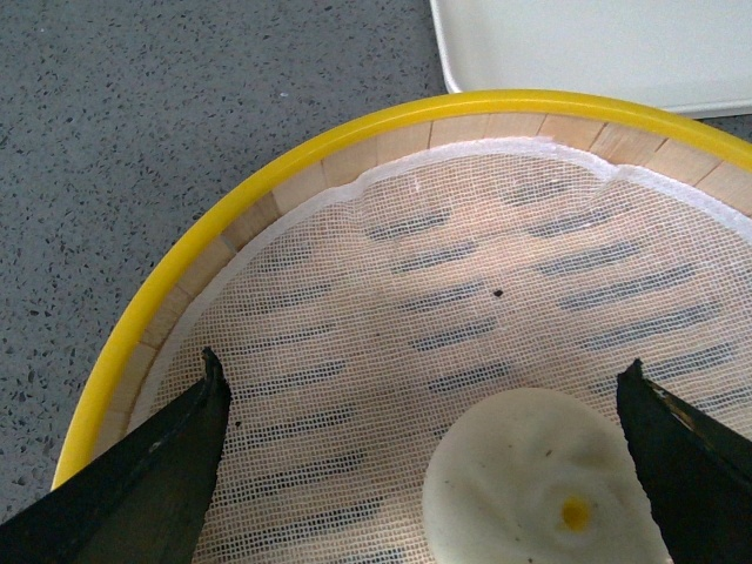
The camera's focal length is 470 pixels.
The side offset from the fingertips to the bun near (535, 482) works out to 1 in right.
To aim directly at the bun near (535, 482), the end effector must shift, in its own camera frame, down.
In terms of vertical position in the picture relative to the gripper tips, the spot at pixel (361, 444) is further down.
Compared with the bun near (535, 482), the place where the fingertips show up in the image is higher.
